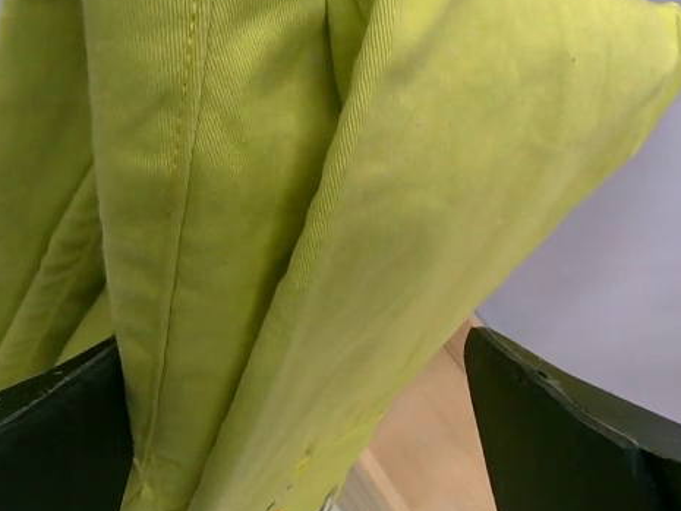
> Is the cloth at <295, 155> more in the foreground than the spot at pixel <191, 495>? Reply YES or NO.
YES
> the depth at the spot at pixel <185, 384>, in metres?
It's 0.101 m away.
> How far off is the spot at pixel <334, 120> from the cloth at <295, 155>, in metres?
Roughly 0.010 m.
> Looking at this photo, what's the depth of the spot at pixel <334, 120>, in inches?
Maybe 3.9 in.
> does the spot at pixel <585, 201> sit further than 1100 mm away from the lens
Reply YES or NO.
NO
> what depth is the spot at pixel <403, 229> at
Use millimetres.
It's roughly 112 mm from the lens.
